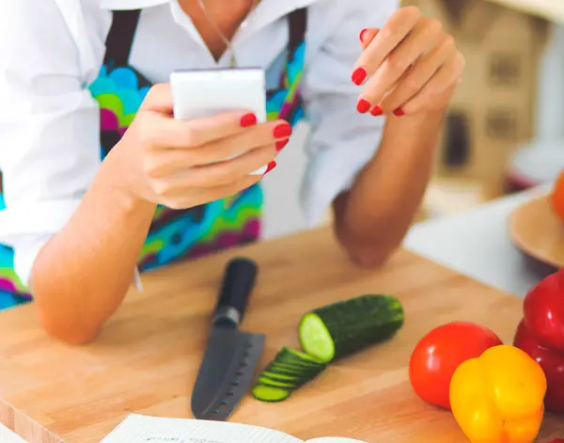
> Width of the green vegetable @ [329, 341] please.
Looks like 4.6 cm.
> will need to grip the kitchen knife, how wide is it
4.6 cm, roughly.
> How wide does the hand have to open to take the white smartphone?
7.0 cm or so.
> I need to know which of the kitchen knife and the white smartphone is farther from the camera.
The kitchen knife, by depth.
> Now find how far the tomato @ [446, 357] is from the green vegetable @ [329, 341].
It's about 12.5 cm.
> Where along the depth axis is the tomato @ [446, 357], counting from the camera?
Somewhere near 110.3 cm.
